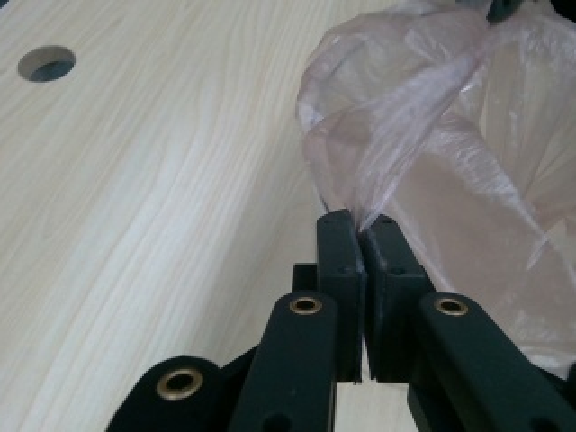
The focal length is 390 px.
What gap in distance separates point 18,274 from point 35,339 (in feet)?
0.166

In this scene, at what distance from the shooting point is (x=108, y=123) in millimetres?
351

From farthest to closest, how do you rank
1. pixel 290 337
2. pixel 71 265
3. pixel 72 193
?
pixel 72 193
pixel 71 265
pixel 290 337

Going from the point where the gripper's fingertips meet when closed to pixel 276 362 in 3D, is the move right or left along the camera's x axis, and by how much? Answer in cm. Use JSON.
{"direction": "left", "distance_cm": 2.0}

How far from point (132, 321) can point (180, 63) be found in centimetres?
24.8

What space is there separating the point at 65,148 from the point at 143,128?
2.48 inches

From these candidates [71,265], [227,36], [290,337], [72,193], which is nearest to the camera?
[290,337]

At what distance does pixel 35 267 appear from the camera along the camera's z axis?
288mm

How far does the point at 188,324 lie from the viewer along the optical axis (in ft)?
0.876

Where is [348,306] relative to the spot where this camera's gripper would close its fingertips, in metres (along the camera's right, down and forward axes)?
(-0.006, 0.012, -0.031)

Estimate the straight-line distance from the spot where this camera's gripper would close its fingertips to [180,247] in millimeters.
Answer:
207

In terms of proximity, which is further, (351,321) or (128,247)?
(128,247)

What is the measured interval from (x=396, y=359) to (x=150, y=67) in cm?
38.2

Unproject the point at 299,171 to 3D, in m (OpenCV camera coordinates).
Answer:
(0.010, -0.037, 0.327)

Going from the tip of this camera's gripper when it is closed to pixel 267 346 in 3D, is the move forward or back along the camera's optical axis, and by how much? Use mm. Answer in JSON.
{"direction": "back", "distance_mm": 50}

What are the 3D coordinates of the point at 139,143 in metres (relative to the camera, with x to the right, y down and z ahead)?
(-0.125, -0.062, 0.341)

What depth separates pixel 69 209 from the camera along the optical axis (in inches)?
12.20

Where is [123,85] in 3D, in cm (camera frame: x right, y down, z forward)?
(-15.1, -12.1, 37.4)

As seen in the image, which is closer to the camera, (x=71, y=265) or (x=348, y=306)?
(x=348, y=306)

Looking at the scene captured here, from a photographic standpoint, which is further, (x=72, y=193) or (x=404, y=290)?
(x=72, y=193)

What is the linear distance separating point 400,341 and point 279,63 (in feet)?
1.171

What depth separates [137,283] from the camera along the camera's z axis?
0.281 m

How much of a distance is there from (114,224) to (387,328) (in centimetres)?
27.0

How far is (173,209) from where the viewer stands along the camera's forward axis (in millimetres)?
309

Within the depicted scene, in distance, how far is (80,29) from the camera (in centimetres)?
41.1

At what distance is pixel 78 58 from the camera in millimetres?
390

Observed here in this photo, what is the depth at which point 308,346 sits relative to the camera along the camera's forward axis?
0.204 ft
